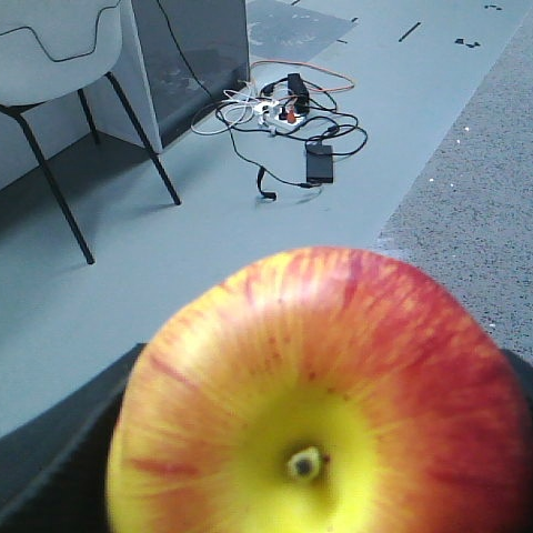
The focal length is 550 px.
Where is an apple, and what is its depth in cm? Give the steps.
Pixel: (325, 394)
Endpoints: (127, 389), (520, 389)
Apparent span = 520 − 127 = 393 px
Real span ≈ 6.2 cm
Depth = focal length × real span / apparent span = 550 × 6.2 / 393 = 8.7 cm
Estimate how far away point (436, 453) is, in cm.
7.9
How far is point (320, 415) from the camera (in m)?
0.08
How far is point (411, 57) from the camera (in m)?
2.62
